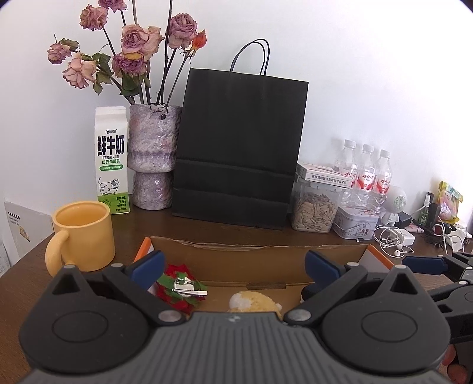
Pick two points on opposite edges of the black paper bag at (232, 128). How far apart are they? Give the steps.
True size ~ 24.8 cm
Edge pixels: (180, 121), (300, 139)
Apparent size = sqrt((300 - 180)**2 + (139 - 121)**2) = 121 px
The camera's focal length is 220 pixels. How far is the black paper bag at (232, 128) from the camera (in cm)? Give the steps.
Depth = focal length * true size / apparent size = 220 * 24.8 / 121 = 45.1 cm
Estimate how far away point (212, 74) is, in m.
0.407
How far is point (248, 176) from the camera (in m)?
0.458
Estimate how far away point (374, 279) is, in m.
0.079
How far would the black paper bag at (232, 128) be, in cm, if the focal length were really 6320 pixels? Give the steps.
Depth = focal length * true size / apparent size = 6320 * 24.8 / 121 = 1295.3 cm
